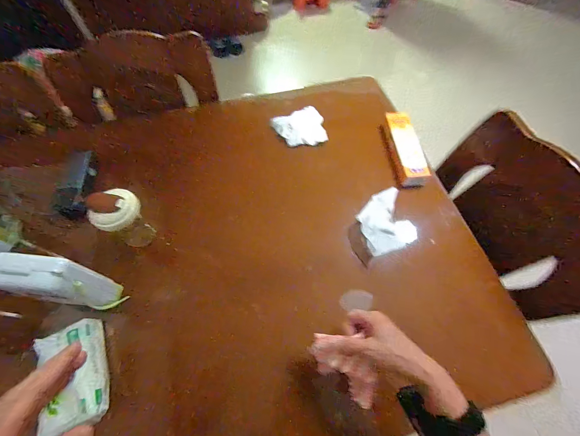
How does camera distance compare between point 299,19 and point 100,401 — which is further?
point 299,19

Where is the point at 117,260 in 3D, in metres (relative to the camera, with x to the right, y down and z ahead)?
(-0.365, 0.089, 0.577)

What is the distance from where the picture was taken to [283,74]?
2.569m

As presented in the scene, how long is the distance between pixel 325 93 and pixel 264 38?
1.931 m

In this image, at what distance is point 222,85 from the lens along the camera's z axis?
236.4cm

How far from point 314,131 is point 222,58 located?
1.962m

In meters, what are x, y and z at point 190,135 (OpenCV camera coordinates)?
(-0.297, -0.246, 0.812)

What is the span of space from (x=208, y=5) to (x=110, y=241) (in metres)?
2.108

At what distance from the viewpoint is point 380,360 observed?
343mm

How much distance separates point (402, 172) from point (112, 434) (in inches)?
29.75

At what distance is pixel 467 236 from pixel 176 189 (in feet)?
2.486

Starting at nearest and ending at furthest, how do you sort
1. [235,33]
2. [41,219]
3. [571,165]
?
1. [571,165]
2. [41,219]
3. [235,33]

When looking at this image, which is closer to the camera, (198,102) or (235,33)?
(198,102)

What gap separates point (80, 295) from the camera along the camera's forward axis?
425 millimetres

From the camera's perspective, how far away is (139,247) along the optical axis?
58.1cm

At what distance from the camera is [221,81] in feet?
7.608

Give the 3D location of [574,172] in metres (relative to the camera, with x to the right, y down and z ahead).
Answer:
(0.476, -0.076, 0.458)

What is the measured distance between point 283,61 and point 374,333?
267.1cm

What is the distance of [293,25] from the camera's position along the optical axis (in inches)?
93.35

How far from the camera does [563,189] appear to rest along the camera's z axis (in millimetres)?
480

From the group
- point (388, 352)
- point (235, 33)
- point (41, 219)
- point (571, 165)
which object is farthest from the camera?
point (235, 33)

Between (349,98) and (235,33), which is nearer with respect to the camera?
(349,98)

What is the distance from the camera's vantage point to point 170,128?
0.793 metres
